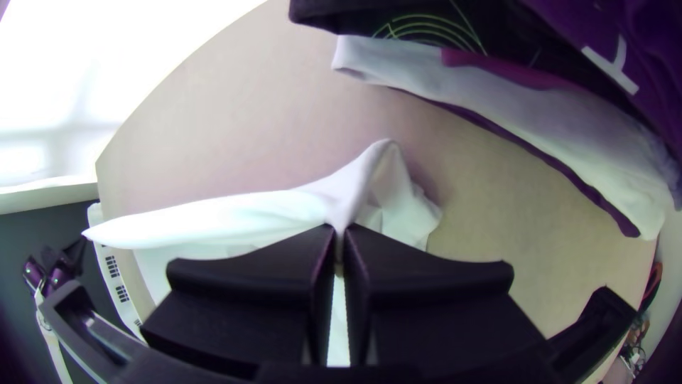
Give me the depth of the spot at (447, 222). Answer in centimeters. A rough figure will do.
19
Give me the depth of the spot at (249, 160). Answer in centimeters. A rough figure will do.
25
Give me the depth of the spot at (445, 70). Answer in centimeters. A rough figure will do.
11
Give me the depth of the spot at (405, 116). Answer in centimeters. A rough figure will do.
20
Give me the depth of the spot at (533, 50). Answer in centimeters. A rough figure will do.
7
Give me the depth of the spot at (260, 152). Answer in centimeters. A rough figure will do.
24
